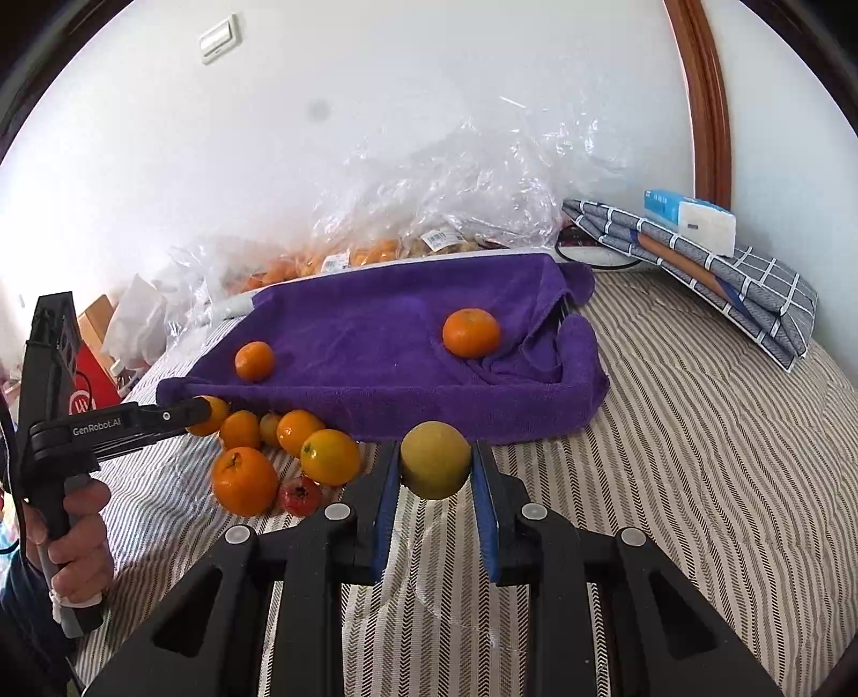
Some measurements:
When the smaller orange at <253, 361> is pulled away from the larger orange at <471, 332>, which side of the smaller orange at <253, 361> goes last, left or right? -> right
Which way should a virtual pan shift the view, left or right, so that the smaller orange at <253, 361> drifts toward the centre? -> left
